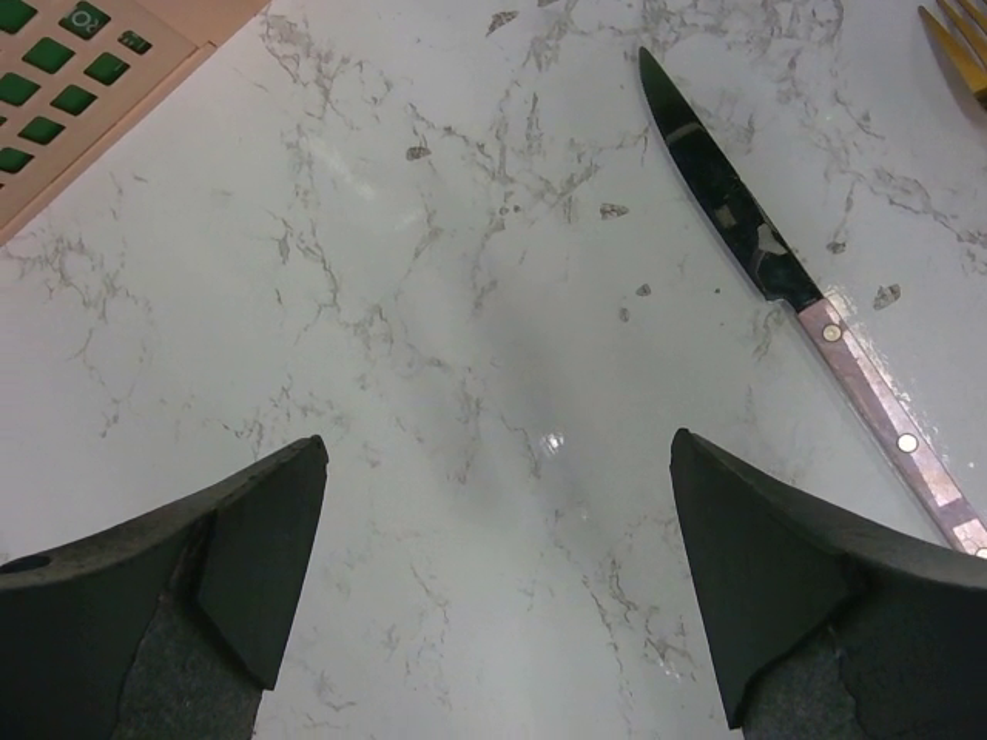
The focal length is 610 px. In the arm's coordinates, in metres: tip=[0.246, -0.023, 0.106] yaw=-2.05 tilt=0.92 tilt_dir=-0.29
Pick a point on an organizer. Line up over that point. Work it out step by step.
Organizer: pixel (93, 77)
Where the gripper would land: (557, 423)
Gap right in the picture ≈ -0.190 m
Gap up in the picture ≈ 0.145 m
Picture right, in the arm's axes = (cos(yaw), sin(yaw)) = (cos(-2.05), sin(-2.05)) = (-0.461, -0.887)
Picture up, in the arm's axes = (-sin(yaw), cos(yaw)) = (0.887, -0.461)
Move = gap right × picture right + gap up × picture up = -0.190 × (-0.461, -0.887) + 0.145 × (0.887, -0.461) = (0.216, 0.102) m
Target = tip + move = (0.246, -0.023) + (0.216, 0.102) = (0.462, 0.079) m
Length of the move = √(0.216² + 0.102²) = 0.239 m
Lined up before the move (within 0.02 m)? 0.239 ≥ 0.02, so no
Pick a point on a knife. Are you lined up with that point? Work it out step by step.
Knife: pixel (771, 262)
Where the gripper would land: (557, 423)
Gap right in the picture ≈ 0.080 m
Gap up in the picture ≈ 0.061 m
Picture right, in the arm's axes = (cos(yaw), sin(yaw)) = (cos(-2.05), sin(-2.05)) = (-0.461, -0.887)
Picture up, in the arm's axes = (-sin(yaw), cos(yaw)) = (0.887, -0.461)
Move = gap right × picture right + gap up × picture up = 0.080 × (-0.461, -0.887) + 0.061 × (0.887, -0.461) = (0.017, -0.099) m
Target = tip + move = (0.246, -0.023) + (0.017, -0.099) = (0.263, -0.122) m
Length of the move = √(0.017² + (-0.099)²) = 0.100 m
Lined up (within 0.02 m)? 0.100 ≥ 0.02, so no
